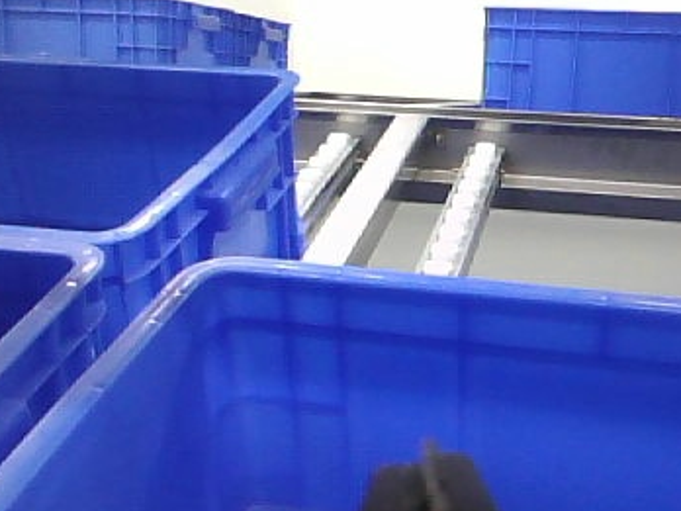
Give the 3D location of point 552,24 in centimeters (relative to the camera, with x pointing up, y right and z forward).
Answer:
(34.8, 32.0, 144.2)

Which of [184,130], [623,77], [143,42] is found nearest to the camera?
[184,130]

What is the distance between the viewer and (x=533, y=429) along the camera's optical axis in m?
0.491

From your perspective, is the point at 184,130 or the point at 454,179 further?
the point at 454,179

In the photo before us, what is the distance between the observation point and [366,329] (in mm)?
491

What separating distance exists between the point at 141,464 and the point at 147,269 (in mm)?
146

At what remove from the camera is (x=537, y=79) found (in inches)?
57.72

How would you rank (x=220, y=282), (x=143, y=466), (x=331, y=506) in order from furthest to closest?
(x=331, y=506) > (x=220, y=282) > (x=143, y=466)

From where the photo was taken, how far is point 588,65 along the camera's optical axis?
143.9 cm

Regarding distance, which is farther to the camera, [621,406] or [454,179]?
[454,179]

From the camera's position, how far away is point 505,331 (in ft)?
1.536

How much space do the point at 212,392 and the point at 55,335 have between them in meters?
0.086

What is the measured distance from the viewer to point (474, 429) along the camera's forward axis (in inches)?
19.73

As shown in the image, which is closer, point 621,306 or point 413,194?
point 621,306

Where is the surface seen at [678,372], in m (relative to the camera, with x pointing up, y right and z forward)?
(-0.056, 0.162, 0.454)

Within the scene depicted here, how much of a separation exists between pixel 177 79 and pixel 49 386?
41.0 cm

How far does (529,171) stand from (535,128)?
1.98 inches

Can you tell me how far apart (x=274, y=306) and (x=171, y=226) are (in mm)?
115

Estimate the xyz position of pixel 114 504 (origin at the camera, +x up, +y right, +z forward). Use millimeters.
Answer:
(-106, -96, 420)

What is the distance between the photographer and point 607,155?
1.097m

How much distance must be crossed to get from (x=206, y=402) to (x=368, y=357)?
89 mm

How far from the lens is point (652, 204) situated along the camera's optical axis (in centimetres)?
106.7

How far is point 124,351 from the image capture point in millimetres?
433
